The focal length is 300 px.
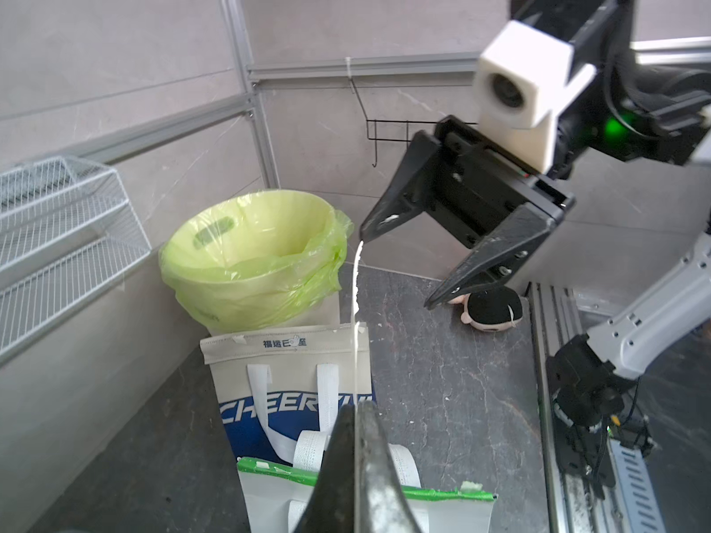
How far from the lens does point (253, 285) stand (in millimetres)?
385

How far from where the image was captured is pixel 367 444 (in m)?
0.077

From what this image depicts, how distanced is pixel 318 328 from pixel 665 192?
2.268 feet

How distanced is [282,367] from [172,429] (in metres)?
0.345

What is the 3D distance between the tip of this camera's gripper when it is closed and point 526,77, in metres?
0.142

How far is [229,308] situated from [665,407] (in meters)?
0.725

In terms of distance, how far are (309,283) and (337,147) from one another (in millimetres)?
457

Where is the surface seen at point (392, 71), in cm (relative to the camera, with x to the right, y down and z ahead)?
(7.5, -37.2, 59.3)

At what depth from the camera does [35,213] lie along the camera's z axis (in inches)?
15.42

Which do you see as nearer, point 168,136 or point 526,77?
point 526,77

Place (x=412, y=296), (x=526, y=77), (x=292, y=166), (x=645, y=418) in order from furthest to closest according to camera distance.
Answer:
(x=292, y=166) > (x=412, y=296) > (x=645, y=418) > (x=526, y=77)

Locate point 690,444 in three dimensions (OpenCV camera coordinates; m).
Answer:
(0.521, 0.259, 0.471)

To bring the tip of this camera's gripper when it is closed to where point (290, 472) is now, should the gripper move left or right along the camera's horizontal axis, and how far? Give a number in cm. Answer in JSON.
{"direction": "left", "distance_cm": 5.1}

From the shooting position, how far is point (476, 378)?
58.7 centimetres

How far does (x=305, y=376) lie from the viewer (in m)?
0.376

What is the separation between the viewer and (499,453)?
486 mm

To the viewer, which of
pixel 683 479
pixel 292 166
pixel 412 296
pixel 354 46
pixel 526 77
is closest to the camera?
pixel 526 77

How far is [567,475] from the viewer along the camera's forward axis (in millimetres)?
454

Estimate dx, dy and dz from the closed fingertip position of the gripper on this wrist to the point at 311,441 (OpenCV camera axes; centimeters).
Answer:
(-4.2, 10.5, 18.6)

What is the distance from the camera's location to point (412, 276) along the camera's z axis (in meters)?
0.826

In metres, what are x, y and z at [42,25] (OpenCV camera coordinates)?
(-0.427, -0.307, 0.397)

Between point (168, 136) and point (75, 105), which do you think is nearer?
point (75, 105)

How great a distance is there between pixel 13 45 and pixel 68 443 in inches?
22.30

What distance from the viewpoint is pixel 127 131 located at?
0.497 metres

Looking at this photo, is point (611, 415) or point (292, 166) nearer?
point (611, 415)

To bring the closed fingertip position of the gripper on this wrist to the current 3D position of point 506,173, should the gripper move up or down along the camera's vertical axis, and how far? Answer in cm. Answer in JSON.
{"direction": "up", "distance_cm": 10.2}

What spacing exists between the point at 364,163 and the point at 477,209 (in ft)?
1.932
